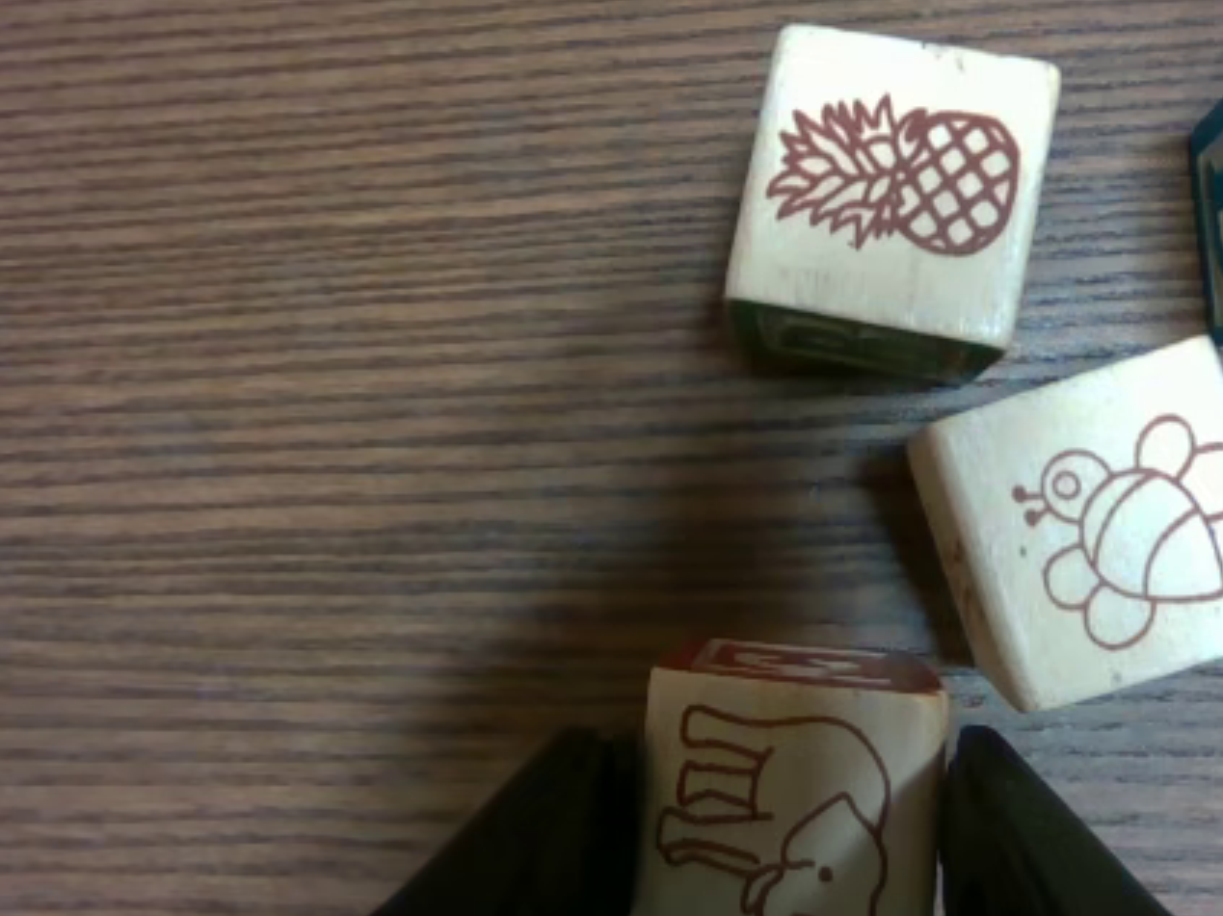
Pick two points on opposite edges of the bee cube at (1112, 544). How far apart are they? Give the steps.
Real span: about 3.0 cm
Endpoints: (1059, 383), (1156, 677)
Span in the image = sqrt((1156 - 1059)^2 + (677 - 383)^2) = 310 px
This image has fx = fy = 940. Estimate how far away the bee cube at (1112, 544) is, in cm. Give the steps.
Distance = focal length * real span / span in the image = 940 * 3.0 / 310 = 9.1 cm
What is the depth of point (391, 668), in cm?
12.8
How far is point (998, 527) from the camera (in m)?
0.093
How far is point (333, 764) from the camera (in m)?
0.127
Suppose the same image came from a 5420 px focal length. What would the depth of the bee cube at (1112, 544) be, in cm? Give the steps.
Distance = focal length * real span / span in the image = 5420 * 3.0 / 310 = 52.5 cm
